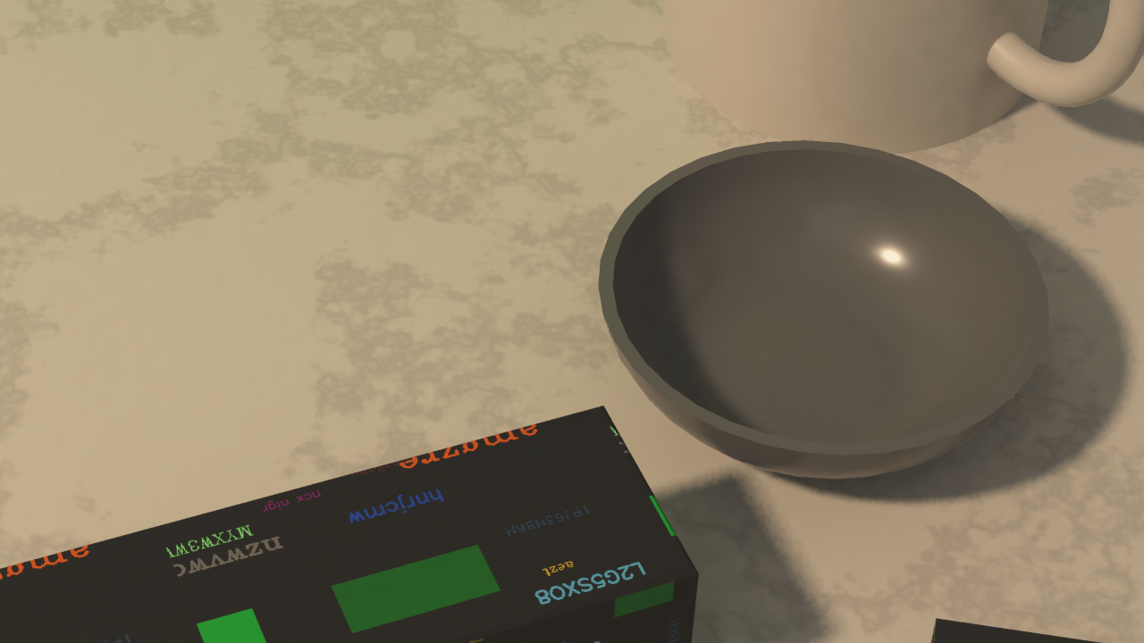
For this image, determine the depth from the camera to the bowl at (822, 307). Around 61.1cm
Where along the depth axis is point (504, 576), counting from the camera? Around 50.8cm
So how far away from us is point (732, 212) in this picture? Around 61.4cm
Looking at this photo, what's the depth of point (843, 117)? Around 64.6cm
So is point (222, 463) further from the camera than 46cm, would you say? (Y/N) Y
